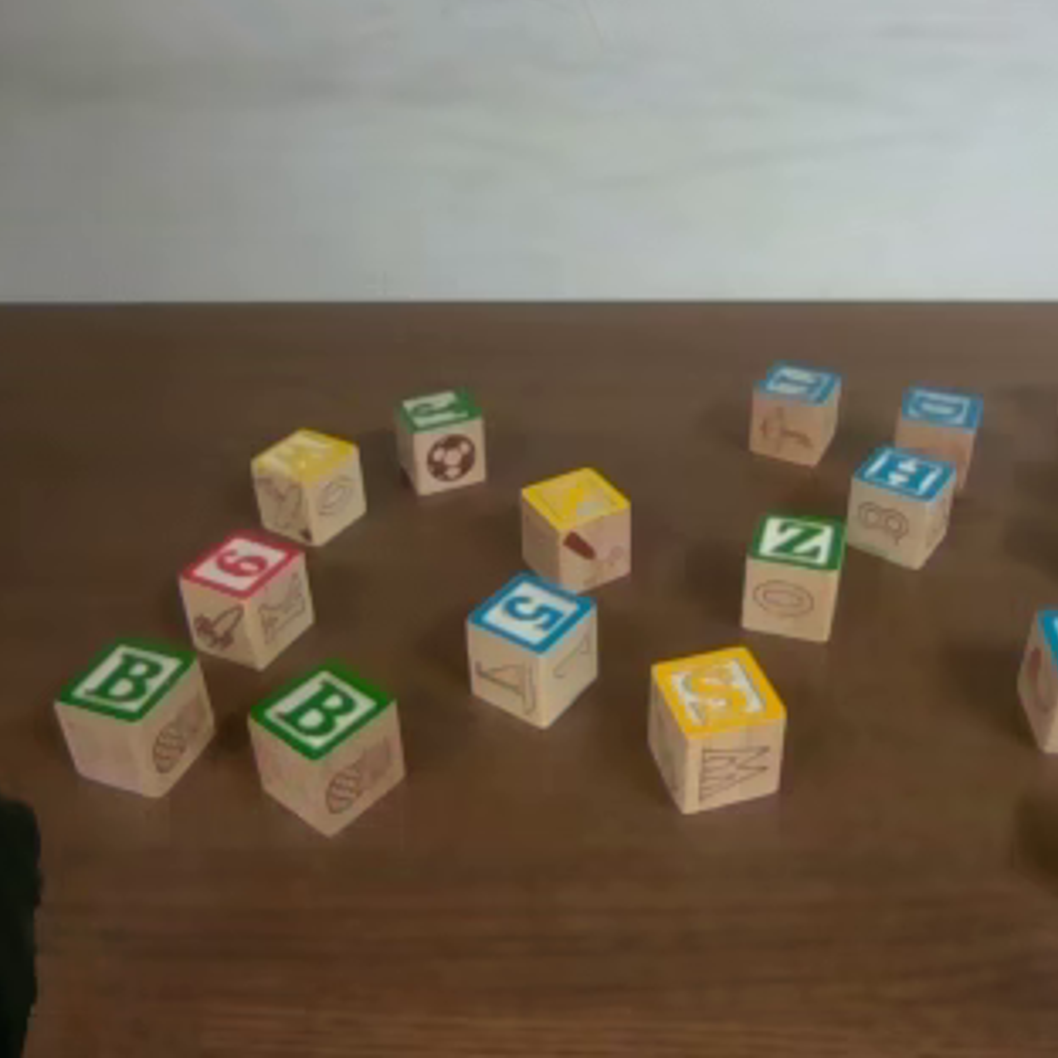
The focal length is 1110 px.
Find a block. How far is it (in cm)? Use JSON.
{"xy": [717, 723], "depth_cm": 30.0}
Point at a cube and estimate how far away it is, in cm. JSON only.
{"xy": [323, 723], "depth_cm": 30.2}
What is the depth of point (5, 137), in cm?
59.7
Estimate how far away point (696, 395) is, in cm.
53.0
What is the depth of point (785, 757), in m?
0.33
